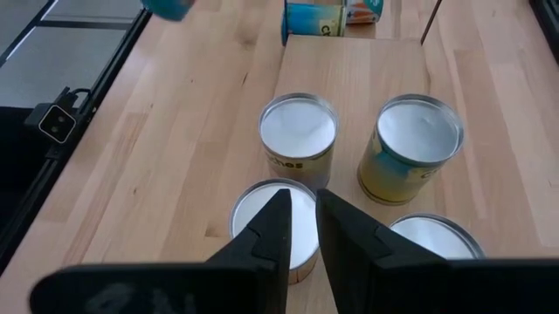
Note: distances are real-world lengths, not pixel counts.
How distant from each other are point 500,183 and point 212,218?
1.151 feet

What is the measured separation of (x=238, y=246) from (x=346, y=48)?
41.1 centimetres

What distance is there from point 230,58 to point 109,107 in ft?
0.69

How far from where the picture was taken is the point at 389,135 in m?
0.23

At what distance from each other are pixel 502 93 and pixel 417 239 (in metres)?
0.35

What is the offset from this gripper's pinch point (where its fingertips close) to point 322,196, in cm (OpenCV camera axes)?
(0.4, -0.5, -1.4)

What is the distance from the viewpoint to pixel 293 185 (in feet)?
0.74

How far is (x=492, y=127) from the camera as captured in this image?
0.38 m

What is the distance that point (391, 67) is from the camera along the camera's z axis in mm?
391

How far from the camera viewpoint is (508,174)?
1.128 ft

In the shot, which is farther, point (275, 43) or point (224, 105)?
point (275, 43)

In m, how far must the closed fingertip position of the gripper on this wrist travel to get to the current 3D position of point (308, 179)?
0.15

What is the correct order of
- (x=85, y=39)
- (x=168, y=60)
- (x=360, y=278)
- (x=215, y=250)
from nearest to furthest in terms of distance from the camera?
(x=360, y=278), (x=215, y=250), (x=168, y=60), (x=85, y=39)

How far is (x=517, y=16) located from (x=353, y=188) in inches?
18.66

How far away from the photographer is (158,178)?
0.38 meters

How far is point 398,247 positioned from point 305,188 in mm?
160

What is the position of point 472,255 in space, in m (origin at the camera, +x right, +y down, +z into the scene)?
(0.132, 0.067, 0.191)

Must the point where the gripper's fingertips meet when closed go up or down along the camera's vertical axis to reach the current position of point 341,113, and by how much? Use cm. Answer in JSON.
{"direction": "up", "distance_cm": 7.4}

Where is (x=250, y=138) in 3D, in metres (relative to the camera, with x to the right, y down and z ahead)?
(-0.040, -0.027, 0.400)

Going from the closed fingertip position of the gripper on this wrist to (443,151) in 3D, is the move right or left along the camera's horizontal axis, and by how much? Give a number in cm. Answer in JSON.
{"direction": "right", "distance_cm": 11.7}

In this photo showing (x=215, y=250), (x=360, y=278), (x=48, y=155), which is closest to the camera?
(x=360, y=278)

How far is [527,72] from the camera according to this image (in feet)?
1.40

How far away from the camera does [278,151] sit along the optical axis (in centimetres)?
23.0

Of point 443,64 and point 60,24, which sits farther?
point 60,24

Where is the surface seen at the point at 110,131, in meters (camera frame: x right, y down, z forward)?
(-0.255, -0.040, 0.426)

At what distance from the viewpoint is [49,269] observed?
0.33 meters

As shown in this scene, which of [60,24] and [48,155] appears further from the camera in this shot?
[60,24]
